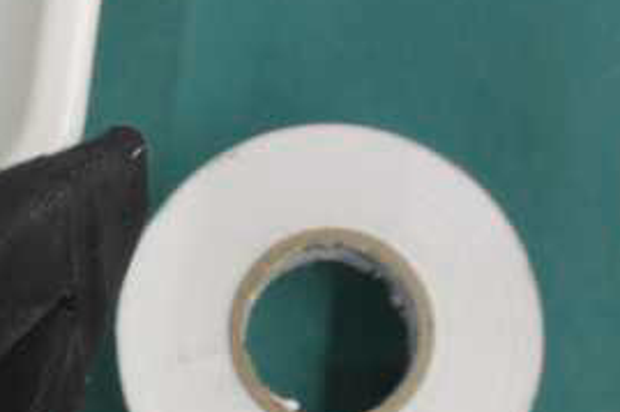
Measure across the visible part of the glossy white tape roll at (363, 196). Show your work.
Real size ~ 7.5 cm
Edges: (118, 339), (540, 339)
Size in pixels = 540 - 118 = 422 px
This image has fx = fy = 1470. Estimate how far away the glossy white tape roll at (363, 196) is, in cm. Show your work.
Distance from the camera = focal length * real size / size in pixels = 1470 * 7.5 / 422 = 26.1 cm
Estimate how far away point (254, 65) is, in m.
0.291
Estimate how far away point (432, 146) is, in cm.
29.0
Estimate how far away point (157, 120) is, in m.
0.286
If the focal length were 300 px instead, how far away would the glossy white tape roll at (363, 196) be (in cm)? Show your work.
Distance from the camera = focal length * real size / size in pixels = 300 * 7.5 / 422 = 5.3 cm
